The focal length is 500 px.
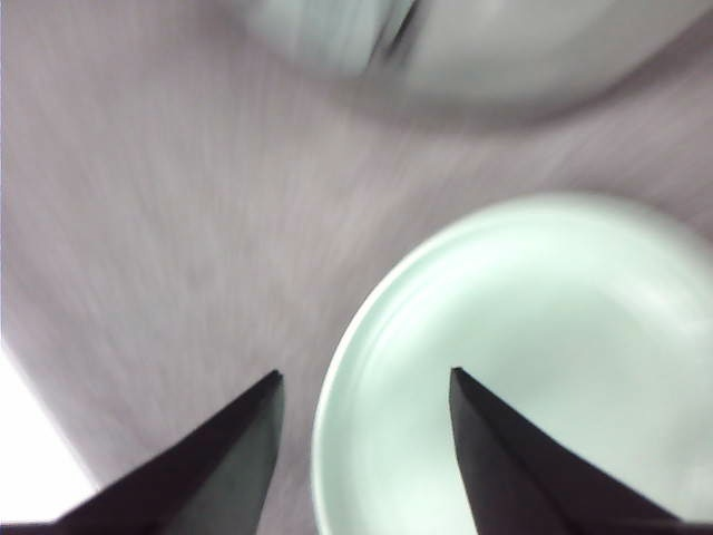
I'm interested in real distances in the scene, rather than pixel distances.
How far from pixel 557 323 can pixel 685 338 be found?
5.7 cm

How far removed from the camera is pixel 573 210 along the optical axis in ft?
0.702

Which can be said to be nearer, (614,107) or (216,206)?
(216,206)

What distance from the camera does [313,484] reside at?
207 mm

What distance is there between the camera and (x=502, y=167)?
9.27 inches

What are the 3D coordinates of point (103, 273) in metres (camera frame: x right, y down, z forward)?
(-0.111, 0.003, 0.214)

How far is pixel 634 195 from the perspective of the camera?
24.2 centimetres

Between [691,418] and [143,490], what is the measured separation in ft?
0.789

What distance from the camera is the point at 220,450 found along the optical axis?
0.085 m

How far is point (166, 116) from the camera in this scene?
221 mm

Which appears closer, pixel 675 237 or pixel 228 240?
pixel 228 240

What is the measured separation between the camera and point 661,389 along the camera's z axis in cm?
23.1

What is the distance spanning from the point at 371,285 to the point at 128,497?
160mm

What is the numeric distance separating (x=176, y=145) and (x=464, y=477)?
0.592ft

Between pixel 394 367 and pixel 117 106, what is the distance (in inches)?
6.47

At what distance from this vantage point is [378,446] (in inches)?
8.47

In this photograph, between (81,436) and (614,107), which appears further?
(614,107)

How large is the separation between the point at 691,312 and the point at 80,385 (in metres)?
0.264

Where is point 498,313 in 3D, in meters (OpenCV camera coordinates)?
(0.059, 0.021, 0.225)

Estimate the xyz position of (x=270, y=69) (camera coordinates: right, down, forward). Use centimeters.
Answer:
(-4.3, -8.8, 22.6)

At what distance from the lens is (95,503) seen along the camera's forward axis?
7.1 centimetres
